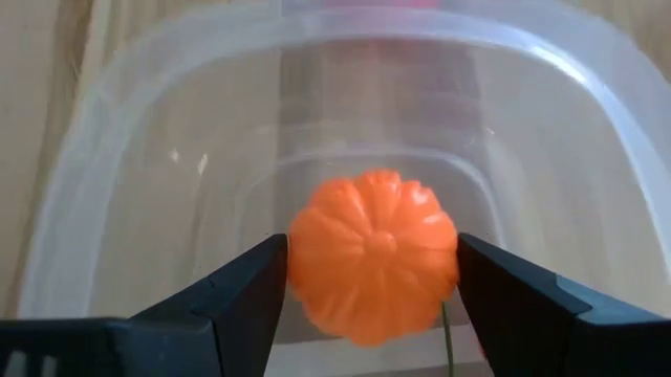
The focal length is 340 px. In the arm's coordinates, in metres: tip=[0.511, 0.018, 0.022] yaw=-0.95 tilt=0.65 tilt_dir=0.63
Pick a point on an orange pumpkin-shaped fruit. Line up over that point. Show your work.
Orange pumpkin-shaped fruit: pixel (373, 257)
Spot straight below the gripper: (374, 248)
Gap right in the image ≈ -0.002 m
Gap up in the image ≈ -0.005 m
Image right, in the arm's axes = (cos(yaw), sin(yaw)) = (cos(-0.95), sin(-0.95)) = (0.582, -0.813)
Image up, in the arm's axes = (-sin(yaw), cos(yaw)) = (0.813, 0.582)
Move = gap right · image right + gap up · image up = -0.002 · (0.582, -0.813) + (-0.005) · (0.813, 0.582) = (-0.005, -0.001) m
Goal = tip + move = (0.511, 0.018) + (-0.005, -0.001) = (0.506, 0.017) m
Distance to move = √((-0.005)² + (-0.001)²) = 0.005 m
Already lined up (within 0.02 m)? 0.005 < 0.02, so yes
